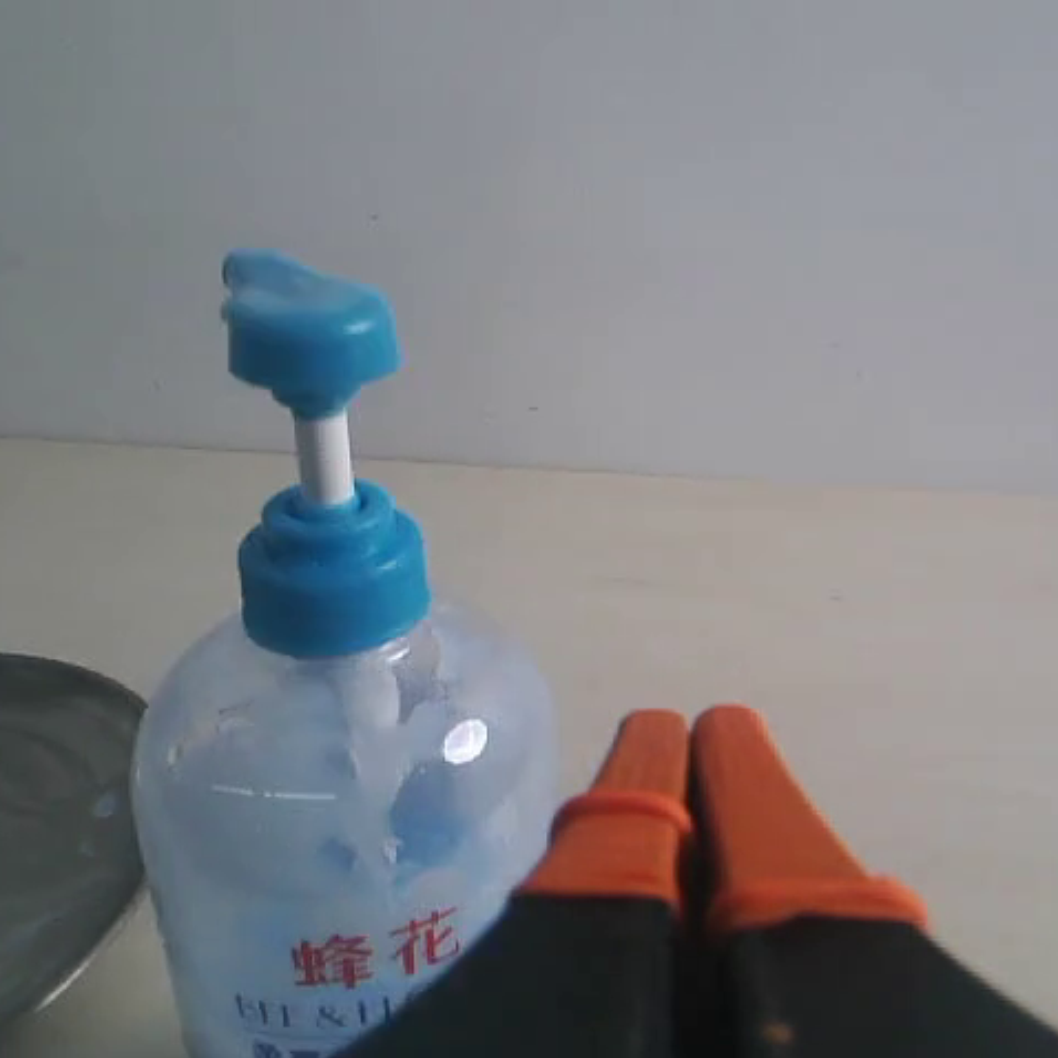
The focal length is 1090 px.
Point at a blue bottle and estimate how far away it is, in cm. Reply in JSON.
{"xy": [337, 820], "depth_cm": 20.4}
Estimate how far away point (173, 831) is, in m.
0.208
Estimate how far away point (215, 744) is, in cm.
21.0
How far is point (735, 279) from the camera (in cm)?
67.4
